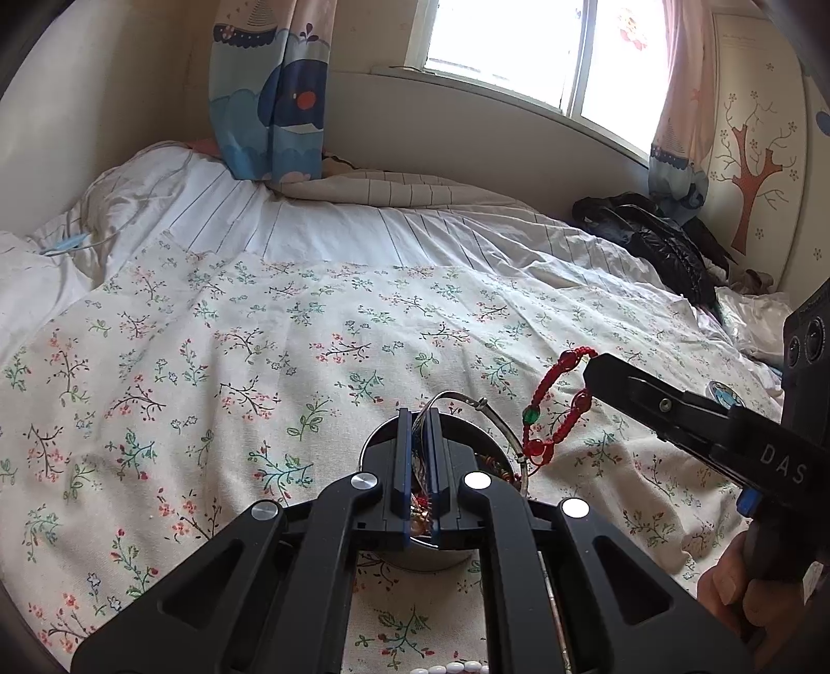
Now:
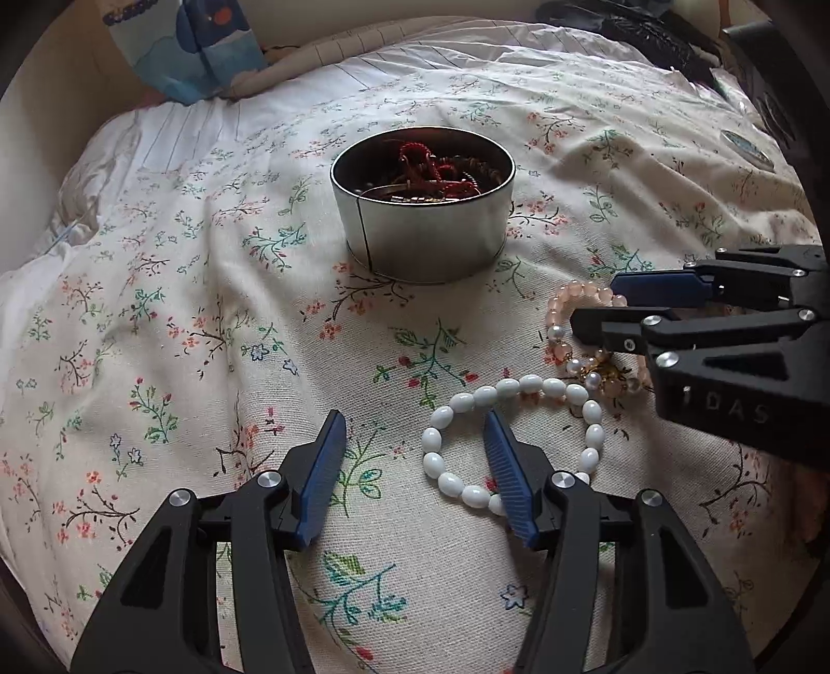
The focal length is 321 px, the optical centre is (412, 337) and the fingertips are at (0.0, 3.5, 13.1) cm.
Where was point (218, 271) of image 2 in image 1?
[219, 479]
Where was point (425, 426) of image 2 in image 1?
out of view
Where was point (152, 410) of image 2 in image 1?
[133, 569]
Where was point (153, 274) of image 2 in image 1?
[148, 418]
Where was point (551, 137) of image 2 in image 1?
[555, 429]
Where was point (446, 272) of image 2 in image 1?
[427, 565]
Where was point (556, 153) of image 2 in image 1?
[554, 450]
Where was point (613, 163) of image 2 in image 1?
[599, 470]
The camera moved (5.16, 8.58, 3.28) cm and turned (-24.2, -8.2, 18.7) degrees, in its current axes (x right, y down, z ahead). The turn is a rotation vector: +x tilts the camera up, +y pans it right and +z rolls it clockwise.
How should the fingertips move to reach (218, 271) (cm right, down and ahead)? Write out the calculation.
Same point in image 1: (219, 479)
Lens distortion: too large to triangulate
Estimated depth: about 17.7 cm
Right of the camera: about -12.5 cm
Down from the camera: about -4.3 cm
Offset = (right, down, depth) - fingertips = (-12.5, -4.3, 17.7) - (0.0, 3.5, 13.1) = (-12.5, -7.8, 4.6) cm
If I closed now, would that point be between the fingertips? no
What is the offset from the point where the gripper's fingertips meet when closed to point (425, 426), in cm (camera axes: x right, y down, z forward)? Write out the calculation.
Same point in image 1: out of view, so can't triangulate
Estimated depth: about 12.1 cm
Right of the camera = (x - centre x) * depth / focal length = (425 - 412) * 12.1 / 321 = 0.5 cm
Down from the camera = (y - centre y) * depth / focal length = (426 - 337) * 12.1 / 321 = 3.4 cm
Offset = (right, down, depth) - fingertips = (0.5, 3.4, 12.1) - (0.0, 3.5, 13.1) = (0.5, -0.1, -1.0) cm
If I closed now, would that point be between the fingertips? yes
